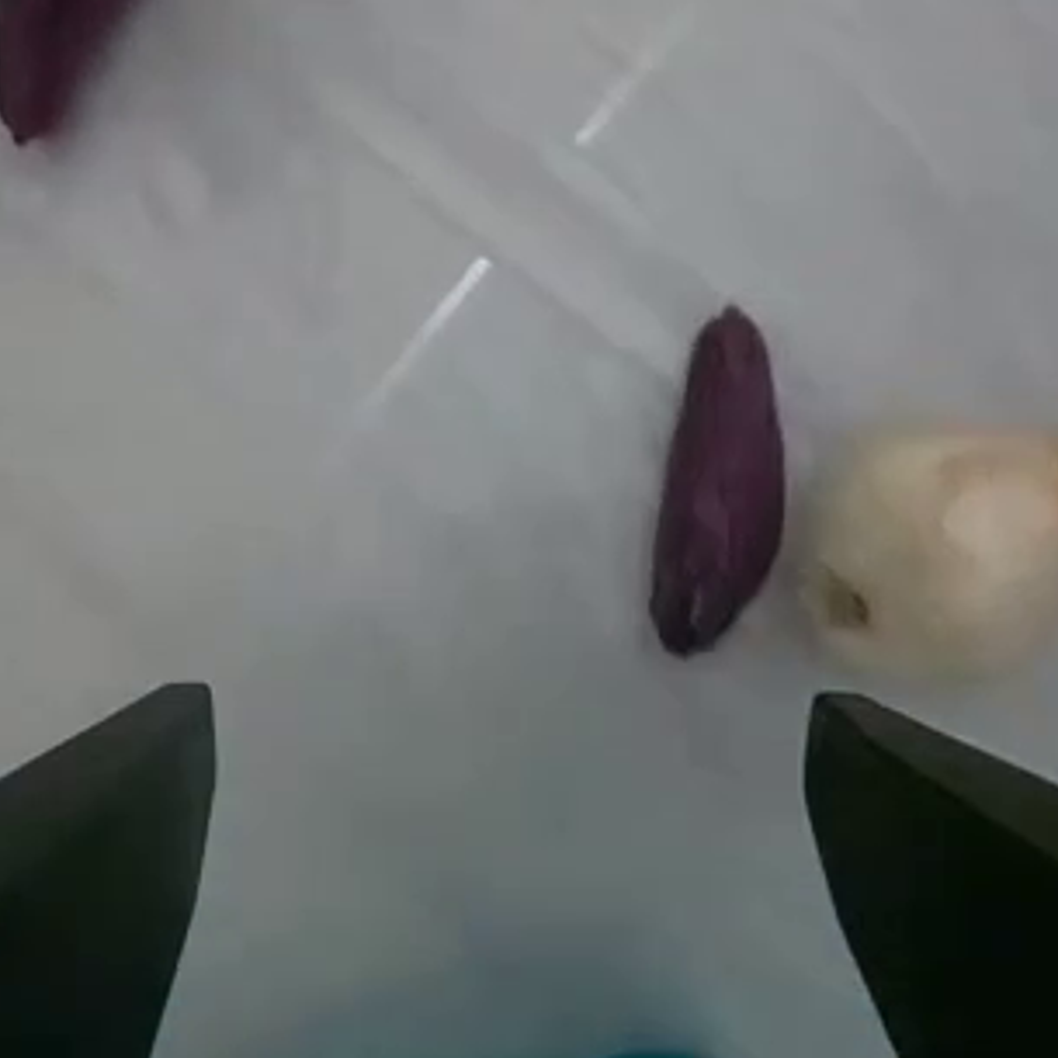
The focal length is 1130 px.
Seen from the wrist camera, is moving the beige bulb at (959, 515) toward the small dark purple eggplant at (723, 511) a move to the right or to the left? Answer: left
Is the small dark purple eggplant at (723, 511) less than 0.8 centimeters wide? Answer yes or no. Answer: no
